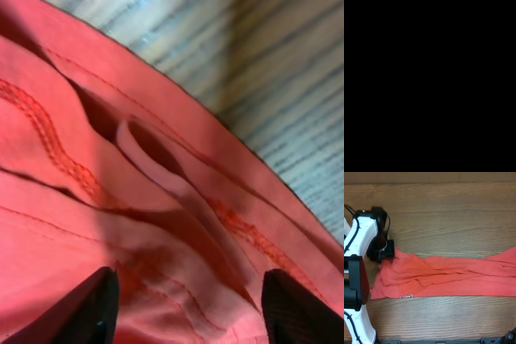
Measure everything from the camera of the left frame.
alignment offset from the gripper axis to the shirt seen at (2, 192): left 6.8 cm, up 1.7 cm
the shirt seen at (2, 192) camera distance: 11.2 cm
